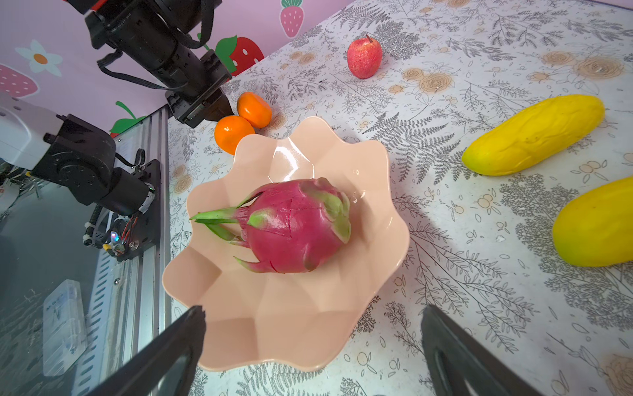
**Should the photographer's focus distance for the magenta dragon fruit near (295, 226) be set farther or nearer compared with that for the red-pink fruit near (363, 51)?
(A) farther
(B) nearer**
(B) nearer

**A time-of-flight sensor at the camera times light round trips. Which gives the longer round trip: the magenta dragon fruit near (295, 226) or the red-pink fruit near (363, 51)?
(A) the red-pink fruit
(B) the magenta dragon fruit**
(A) the red-pink fruit

